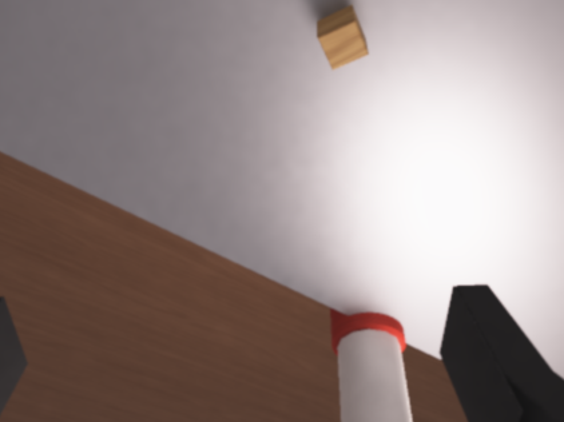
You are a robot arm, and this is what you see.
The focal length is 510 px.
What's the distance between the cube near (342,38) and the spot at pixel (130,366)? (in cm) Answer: The cube near (342,38) and the spot at pixel (130,366) sit about 204.4 cm from each other.
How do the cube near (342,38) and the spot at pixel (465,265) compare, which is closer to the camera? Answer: Weighing the cube near (342,38) against the spot at pixel (465,265) for camera distance, the nearer is the cube near (342,38).
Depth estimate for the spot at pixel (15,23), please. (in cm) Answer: The range from the camera to the spot at pixel (15,23) is 37.9 cm.
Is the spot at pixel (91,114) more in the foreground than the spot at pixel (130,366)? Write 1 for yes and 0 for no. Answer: 1
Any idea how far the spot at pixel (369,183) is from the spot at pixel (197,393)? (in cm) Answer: The segment joining the spot at pixel (369,183) and the spot at pixel (197,393) has a length of 202.7 cm.
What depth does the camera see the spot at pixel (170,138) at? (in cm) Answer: The estimated depth of the spot at pixel (170,138) from the camera is 44.4 cm.
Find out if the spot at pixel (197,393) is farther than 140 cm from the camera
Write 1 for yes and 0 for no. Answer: 1
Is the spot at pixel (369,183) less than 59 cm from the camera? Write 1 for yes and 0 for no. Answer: 1
